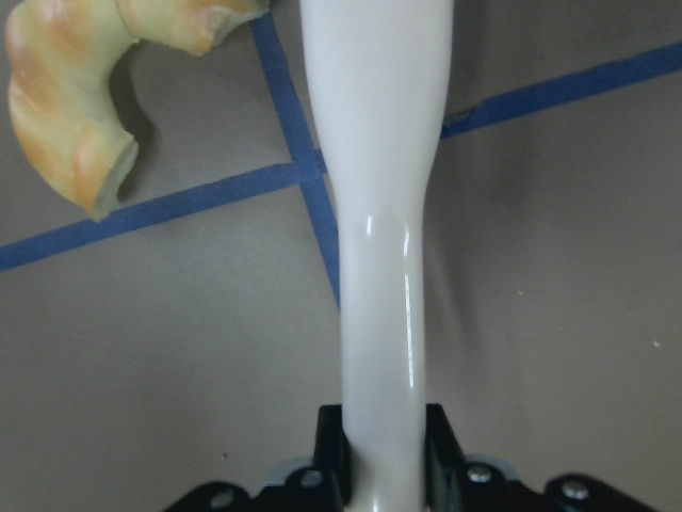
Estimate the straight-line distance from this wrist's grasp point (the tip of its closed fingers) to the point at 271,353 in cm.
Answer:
7.4

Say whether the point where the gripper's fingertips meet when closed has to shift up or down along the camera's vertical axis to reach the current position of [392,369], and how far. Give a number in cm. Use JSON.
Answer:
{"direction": "up", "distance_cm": 2.8}

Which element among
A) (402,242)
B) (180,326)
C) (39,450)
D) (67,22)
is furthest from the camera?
(39,450)

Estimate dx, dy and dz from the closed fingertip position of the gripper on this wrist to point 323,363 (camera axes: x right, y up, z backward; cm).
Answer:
(-2.1, 1.1, -5.7)

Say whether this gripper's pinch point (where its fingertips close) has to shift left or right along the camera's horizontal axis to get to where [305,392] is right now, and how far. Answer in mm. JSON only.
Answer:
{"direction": "left", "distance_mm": 29}

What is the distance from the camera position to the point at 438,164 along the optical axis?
0.192 meters

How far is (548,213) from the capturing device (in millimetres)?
195

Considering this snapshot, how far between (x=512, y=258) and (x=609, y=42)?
0.086 metres

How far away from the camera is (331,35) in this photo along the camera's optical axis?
124 millimetres

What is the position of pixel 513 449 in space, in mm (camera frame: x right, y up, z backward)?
(77, -87, -223)

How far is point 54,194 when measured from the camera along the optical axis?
0.203m

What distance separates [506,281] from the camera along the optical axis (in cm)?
20.3

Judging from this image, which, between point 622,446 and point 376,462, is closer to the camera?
point 376,462

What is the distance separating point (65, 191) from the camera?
0.646 feet

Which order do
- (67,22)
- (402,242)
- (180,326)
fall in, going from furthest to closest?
(180,326) → (67,22) → (402,242)

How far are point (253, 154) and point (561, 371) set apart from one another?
158 millimetres

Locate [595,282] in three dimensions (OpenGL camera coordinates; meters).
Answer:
(0.103, -0.010, -0.201)

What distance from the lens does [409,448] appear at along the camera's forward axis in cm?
13.1

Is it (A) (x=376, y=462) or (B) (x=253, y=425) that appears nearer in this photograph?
(A) (x=376, y=462)

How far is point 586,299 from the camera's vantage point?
204 millimetres

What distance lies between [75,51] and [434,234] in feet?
0.502

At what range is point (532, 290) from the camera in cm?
20.4

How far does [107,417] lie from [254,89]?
0.165 m

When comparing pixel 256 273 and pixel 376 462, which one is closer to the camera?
pixel 376 462

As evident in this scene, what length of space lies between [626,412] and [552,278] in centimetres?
7.2

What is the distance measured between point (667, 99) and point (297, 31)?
0.455 ft

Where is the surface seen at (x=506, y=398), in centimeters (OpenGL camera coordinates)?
(7.2, -6.2, -21.8)
